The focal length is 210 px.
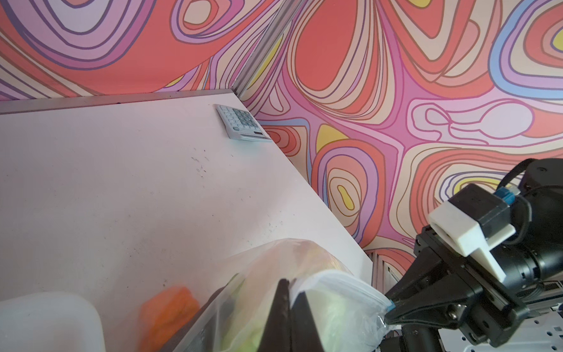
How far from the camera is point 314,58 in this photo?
62.8 centimetres

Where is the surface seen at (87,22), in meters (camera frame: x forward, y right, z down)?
(0.324, -0.290, -0.215)

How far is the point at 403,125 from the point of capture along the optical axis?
1.908 feet

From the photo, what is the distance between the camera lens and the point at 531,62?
43.5 cm

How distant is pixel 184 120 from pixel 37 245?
319 mm

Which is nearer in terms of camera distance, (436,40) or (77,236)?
(77,236)

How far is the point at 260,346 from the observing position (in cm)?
6.2

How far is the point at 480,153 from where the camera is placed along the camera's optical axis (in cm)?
52.8

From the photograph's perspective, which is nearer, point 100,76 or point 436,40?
point 100,76

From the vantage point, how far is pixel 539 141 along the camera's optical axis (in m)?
0.471

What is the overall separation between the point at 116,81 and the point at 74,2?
0.144 meters

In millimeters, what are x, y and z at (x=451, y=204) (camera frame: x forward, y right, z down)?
(178, 146, 22)

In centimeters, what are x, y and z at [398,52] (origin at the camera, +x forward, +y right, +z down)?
(53.2, 30.4, -30.0)

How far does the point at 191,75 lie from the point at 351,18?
449 mm

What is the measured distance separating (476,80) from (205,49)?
0.659m

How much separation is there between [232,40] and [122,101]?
12.25 inches

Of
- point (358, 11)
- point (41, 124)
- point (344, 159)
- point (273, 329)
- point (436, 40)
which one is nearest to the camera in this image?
point (273, 329)

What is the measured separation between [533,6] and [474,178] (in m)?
0.360

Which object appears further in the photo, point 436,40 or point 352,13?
point 352,13

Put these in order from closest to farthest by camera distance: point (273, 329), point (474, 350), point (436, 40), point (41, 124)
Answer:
1. point (273, 329)
2. point (41, 124)
3. point (474, 350)
4. point (436, 40)

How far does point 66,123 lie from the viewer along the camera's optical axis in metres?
0.341

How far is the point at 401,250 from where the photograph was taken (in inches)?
27.96

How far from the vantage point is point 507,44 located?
0.442 m
